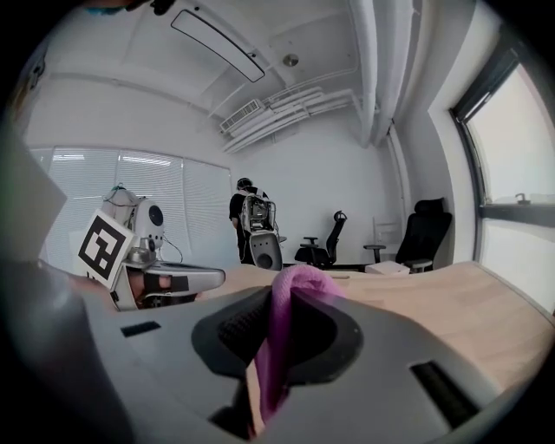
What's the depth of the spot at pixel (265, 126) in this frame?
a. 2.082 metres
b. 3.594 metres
a
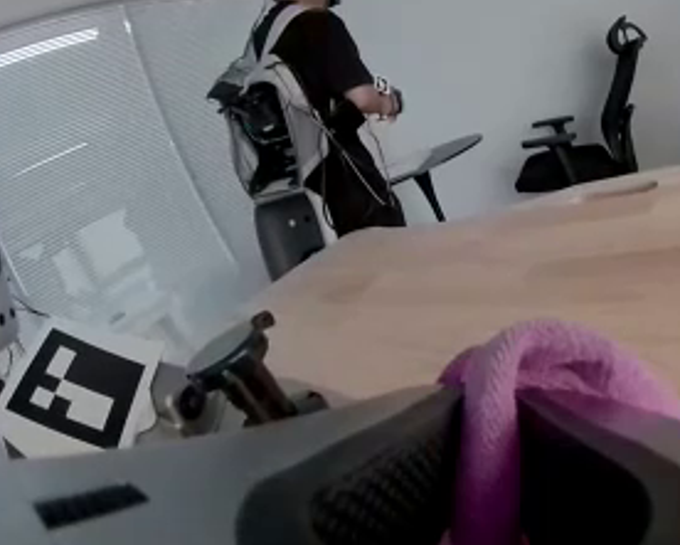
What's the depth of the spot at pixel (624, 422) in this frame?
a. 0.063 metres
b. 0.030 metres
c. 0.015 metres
a
